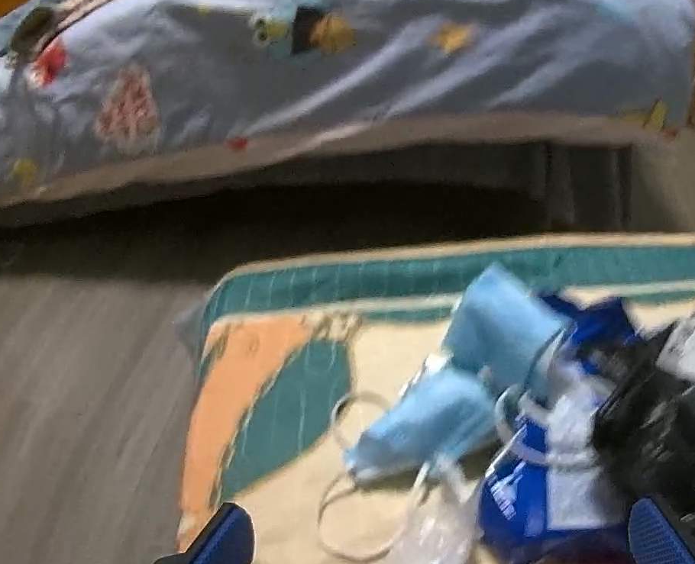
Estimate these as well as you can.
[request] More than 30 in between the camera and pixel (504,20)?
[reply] no
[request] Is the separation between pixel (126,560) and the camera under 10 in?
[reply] no
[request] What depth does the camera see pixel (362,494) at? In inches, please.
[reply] It's about 10 in away.
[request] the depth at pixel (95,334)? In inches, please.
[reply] 30 in.
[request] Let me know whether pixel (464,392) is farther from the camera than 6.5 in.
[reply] yes
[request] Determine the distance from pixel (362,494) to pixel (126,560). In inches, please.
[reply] About 16 in, straight-line.
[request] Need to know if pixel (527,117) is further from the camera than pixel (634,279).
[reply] yes
